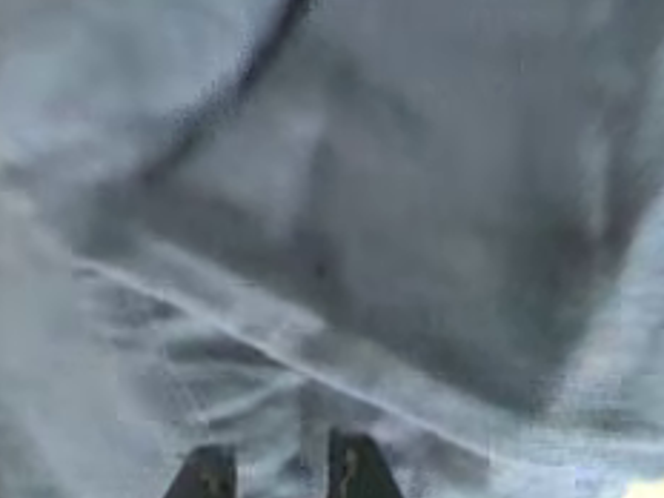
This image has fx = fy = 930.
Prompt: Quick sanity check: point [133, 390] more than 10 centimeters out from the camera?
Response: yes

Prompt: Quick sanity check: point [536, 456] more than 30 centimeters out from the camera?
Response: no

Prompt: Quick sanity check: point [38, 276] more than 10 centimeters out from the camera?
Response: yes

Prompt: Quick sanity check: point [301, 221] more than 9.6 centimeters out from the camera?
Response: yes

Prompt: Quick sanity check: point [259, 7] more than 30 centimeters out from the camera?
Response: no

